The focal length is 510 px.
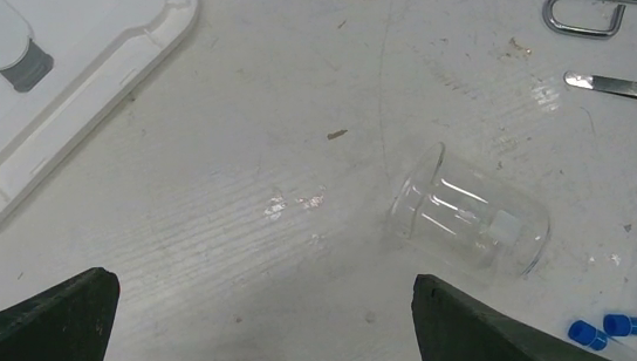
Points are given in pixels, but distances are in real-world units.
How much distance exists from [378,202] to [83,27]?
20.5 centimetres

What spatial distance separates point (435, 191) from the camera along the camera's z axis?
0.31m

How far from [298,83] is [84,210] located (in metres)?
0.15

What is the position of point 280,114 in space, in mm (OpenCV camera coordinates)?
(-23, -39, 309)

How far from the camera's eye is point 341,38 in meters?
0.32

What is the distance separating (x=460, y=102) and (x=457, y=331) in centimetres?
23.2

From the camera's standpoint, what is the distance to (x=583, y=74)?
333mm

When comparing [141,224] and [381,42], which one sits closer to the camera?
[141,224]

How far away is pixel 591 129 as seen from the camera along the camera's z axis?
1.073 ft

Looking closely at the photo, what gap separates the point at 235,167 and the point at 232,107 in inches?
1.44

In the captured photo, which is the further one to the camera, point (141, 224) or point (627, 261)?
point (627, 261)

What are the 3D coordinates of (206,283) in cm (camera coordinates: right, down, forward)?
(-6.5, 5.9, 28.6)

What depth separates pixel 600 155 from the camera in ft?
1.06

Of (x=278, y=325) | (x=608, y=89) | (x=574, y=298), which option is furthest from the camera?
(x=608, y=89)

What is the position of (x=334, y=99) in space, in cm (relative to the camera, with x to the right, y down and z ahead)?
(0.9, -4.9, 31.4)

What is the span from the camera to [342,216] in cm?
30.1

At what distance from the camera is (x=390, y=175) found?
0.31m

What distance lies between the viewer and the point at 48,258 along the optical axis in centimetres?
27.9

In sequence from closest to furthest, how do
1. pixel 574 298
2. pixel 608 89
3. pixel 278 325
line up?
pixel 278 325
pixel 574 298
pixel 608 89

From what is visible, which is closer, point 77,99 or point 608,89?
point 77,99

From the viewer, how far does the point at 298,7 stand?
32.2 centimetres

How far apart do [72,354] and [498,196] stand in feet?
0.85

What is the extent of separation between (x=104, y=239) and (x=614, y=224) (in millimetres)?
305
